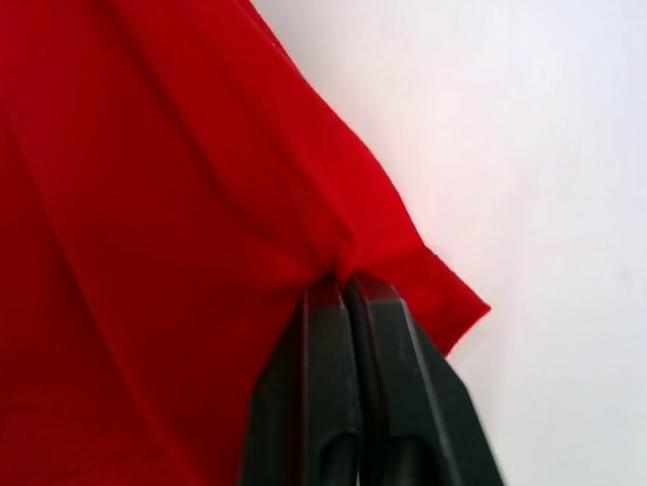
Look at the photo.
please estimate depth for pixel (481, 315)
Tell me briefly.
The depth of pixel (481, 315) is 4.3 in.

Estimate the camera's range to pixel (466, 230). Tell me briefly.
The camera depth at pixel (466, 230) is 4.4 in.

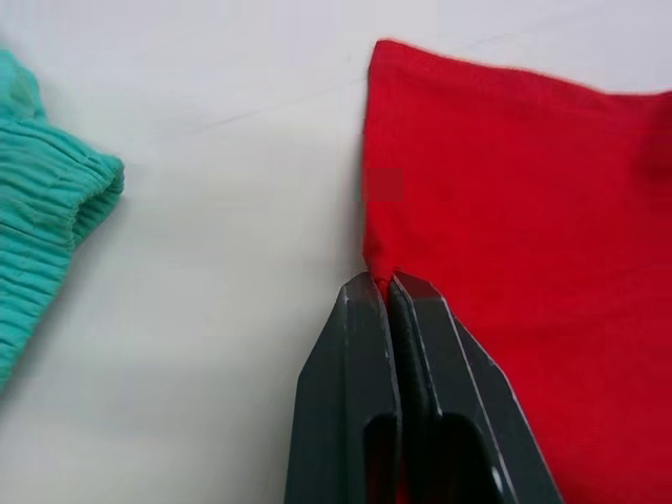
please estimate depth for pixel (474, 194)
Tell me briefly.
The depth of pixel (474, 194) is 4.6 in.

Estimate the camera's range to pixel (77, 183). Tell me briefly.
The camera depth at pixel (77, 183) is 3.8 in.

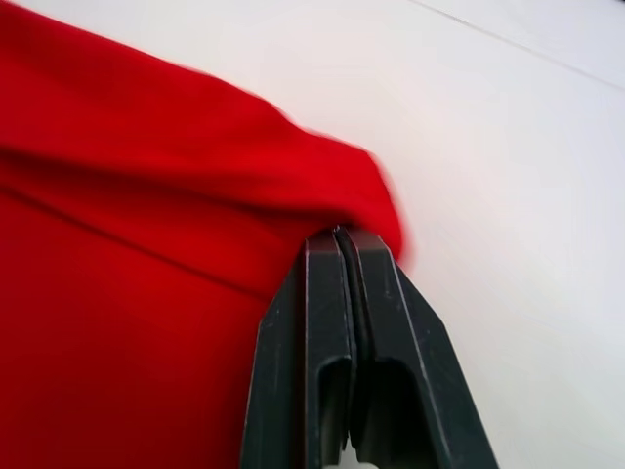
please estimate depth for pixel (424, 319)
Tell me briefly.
The depth of pixel (424, 319) is 2.4 in.

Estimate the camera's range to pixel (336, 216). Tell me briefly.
The camera depth at pixel (336, 216) is 3.7 in.

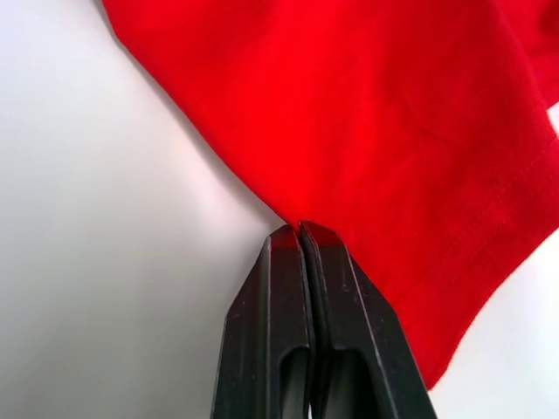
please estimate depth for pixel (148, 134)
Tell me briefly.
The depth of pixel (148, 134) is 3.9 in.

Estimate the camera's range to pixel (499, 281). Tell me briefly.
The camera depth at pixel (499, 281) is 3.6 in.

